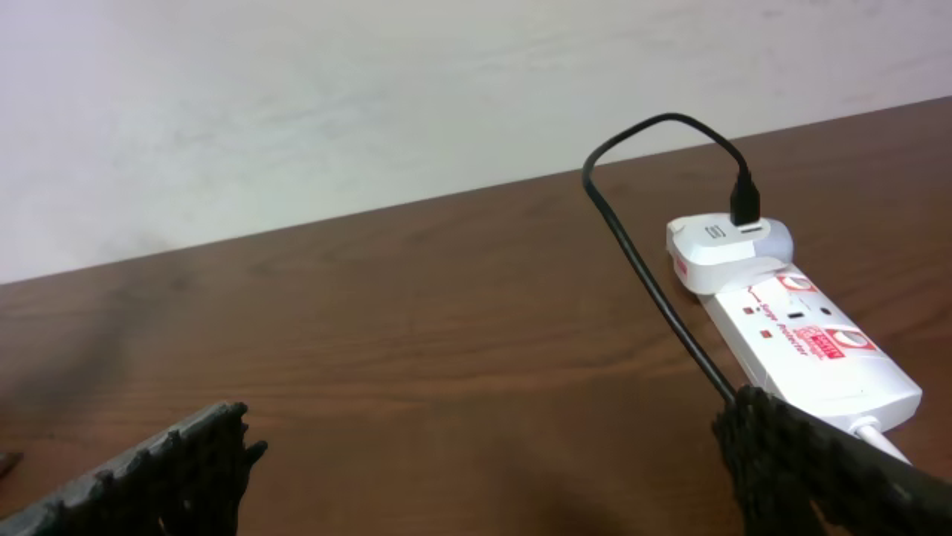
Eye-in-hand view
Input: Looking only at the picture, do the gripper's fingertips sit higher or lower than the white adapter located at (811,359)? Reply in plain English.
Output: In the picture, the gripper's fingertips appear lower than the white adapter located at (811,359).
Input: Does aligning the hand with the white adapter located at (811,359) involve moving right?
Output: Yes.
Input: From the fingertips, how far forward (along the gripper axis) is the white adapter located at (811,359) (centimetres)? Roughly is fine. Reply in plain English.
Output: Along where the gripper points, the separation between its tips and the white adapter located at (811,359) is 14 cm.
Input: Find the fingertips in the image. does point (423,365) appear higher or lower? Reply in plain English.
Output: Point (423,365) is higher in the image.
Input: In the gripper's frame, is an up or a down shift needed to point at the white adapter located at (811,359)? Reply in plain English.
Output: In the end effector's frame, the vertical direction toward the white adapter located at (811,359) is down.
